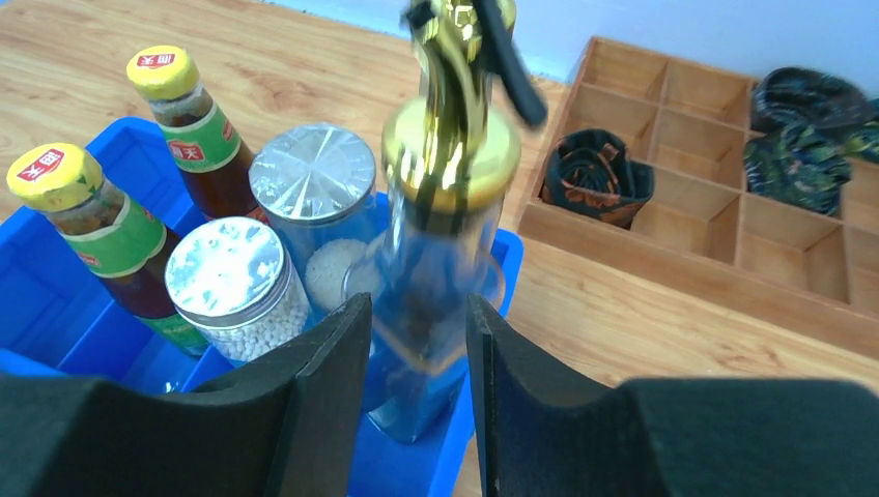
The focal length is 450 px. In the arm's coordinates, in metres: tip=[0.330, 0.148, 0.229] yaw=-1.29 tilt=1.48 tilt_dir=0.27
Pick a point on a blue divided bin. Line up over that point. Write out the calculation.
Blue divided bin: at (50, 339)
Where the gripper would land: (415, 426)
Gap right in the picture ≈ -0.283 m
Gap up in the picture ≈ 0.066 m
Picture right, in the arm's axes = (cos(yaw), sin(yaw)) = (cos(-1.29), sin(-1.29)) = (0.277, -0.961)
Picture up, in the arm's axes = (-sin(yaw), cos(yaw)) = (0.961, 0.277)
Move = gap right × picture right + gap up × picture up = -0.283 × (0.277, -0.961) + 0.066 × (0.961, 0.277) = (-0.015, 0.290) m
Goal = tip + move = (0.330, 0.148) + (-0.015, 0.290) = (0.315, 0.438) m
Distance to move = √((-0.015)² + 0.290²) = 0.290 m
Lined up already (within 0.02 m)? 0.290 ≥ 0.02, so no
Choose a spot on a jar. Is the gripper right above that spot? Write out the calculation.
Jar: at (233, 284)
Where the gripper would land: (415, 426)
Gap right in the picture ≈ -0.087 m
Gap up in the picture ≈ 0.035 m
Picture right, in the arm's axes = (cos(yaw), sin(yaw)) = (cos(-1.29), sin(-1.29)) = (0.277, -0.961)
Picture up, in the arm's axes = (-sin(yaw), cos(yaw)) = (0.961, 0.277)
Move = gap right × picture right + gap up × picture up = -0.087 × (0.277, -0.961) + 0.035 × (0.961, 0.277) = (0.010, 0.093) m
Goal = tip + move = (0.330, 0.148) + (0.010, 0.093) = (0.340, 0.241) m
Distance to move = √(0.010² + 0.093²) = 0.094 m
Lined up (within 0.02 m)? 0.094 ≥ 0.02, so no
